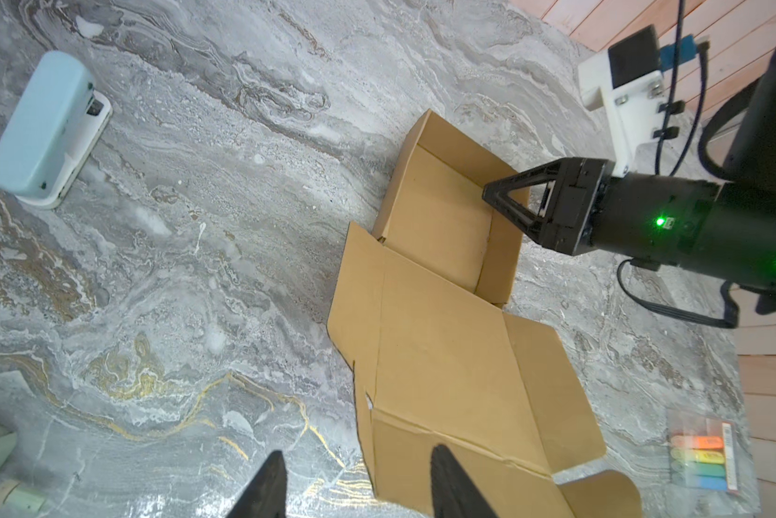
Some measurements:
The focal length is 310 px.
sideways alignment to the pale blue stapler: left: 218 millimeters
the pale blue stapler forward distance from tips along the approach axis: 194 millimeters
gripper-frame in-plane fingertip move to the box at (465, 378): right: 80 millimeters, then down: 80 millimeters
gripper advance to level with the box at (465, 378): 119 millimeters
